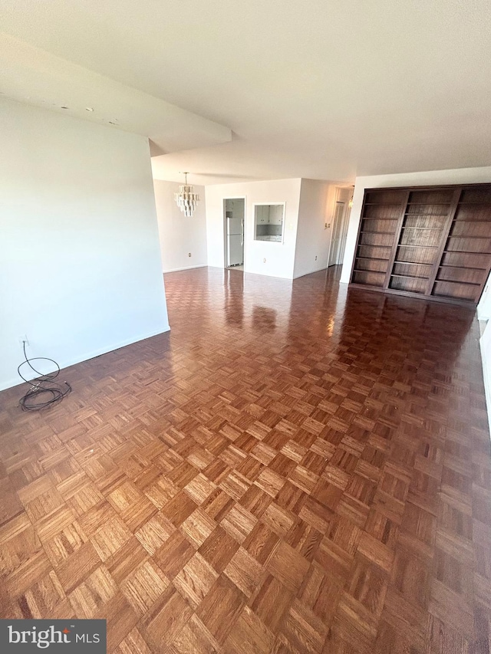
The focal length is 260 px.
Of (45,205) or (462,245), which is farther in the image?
(462,245)

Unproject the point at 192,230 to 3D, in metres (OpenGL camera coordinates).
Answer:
(-1.50, 2.75, -7.45)

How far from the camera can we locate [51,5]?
3.93ft

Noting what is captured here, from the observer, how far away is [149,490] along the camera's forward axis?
1.48 meters

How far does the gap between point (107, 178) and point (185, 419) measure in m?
2.42

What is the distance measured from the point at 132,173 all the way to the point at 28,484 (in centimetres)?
280

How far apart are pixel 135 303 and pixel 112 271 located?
475 mm

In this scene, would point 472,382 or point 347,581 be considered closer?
point 347,581

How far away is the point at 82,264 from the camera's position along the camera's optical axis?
8.52ft

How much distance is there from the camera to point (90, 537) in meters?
1.25

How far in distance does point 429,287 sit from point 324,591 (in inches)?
223

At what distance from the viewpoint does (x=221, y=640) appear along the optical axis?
0.95 metres

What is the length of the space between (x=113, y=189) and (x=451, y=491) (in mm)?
3613

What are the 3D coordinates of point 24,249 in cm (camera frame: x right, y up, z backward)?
(-186, 65, -220)

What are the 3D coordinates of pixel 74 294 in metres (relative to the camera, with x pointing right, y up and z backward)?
(-1.70, 0.33, -2.60)

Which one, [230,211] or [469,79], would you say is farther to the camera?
[230,211]

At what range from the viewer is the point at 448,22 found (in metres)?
1.21

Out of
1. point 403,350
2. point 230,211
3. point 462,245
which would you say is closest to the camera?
point 403,350

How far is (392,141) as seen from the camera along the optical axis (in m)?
2.99

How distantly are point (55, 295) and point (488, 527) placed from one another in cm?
348

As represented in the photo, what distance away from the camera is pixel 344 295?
17.9 ft

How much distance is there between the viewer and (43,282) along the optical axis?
2.36 metres

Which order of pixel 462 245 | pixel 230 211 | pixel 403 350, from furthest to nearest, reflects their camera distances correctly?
pixel 230 211 > pixel 462 245 > pixel 403 350
